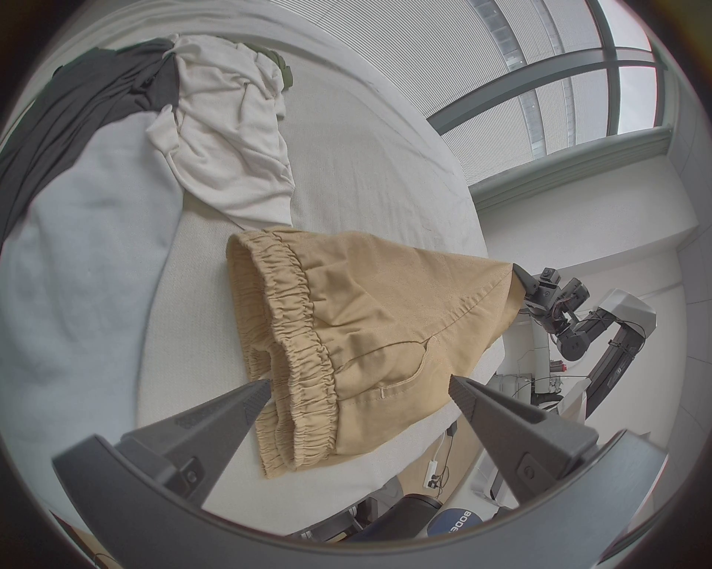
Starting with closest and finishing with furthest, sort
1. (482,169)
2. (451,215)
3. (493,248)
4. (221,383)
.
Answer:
(221,383) → (451,215) → (482,169) → (493,248)

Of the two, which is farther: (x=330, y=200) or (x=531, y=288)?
(x=531, y=288)

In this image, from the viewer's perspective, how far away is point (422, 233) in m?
0.385

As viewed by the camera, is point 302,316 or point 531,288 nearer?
point 302,316

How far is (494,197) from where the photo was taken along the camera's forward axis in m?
1.490

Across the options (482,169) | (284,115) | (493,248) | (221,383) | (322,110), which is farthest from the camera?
(493,248)

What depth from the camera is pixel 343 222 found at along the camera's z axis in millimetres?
242

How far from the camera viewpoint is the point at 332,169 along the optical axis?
24.6 cm

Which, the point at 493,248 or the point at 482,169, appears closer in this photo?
the point at 482,169

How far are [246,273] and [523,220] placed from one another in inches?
89.03

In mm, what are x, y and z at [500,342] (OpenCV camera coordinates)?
(772, 310, 852)

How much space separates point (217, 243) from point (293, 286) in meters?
0.085

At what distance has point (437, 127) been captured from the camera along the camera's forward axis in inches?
40.04

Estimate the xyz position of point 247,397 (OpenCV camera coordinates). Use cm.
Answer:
(-4.7, 4.9, 6.9)

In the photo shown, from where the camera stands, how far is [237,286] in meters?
0.138

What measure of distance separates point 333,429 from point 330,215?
21.9cm

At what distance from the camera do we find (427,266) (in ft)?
0.892

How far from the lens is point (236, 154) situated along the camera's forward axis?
0.456 feet

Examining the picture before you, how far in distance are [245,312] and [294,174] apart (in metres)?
0.167

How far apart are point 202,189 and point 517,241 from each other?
2.232 m

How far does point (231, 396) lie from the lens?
65 millimetres

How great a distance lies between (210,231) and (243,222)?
0.030m

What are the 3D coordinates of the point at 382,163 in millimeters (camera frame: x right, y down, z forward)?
(54, -240, 343)
